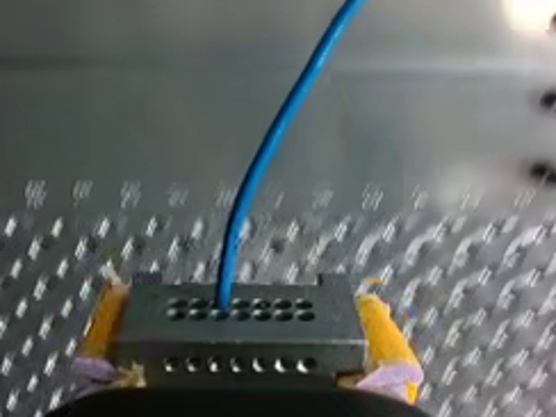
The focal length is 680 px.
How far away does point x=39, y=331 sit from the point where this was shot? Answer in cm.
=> Its depth is about 30.3 centimetres.
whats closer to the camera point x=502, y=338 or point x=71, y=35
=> Should be point x=71, y=35.
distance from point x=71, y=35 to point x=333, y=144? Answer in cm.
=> Around 11.0 centimetres.
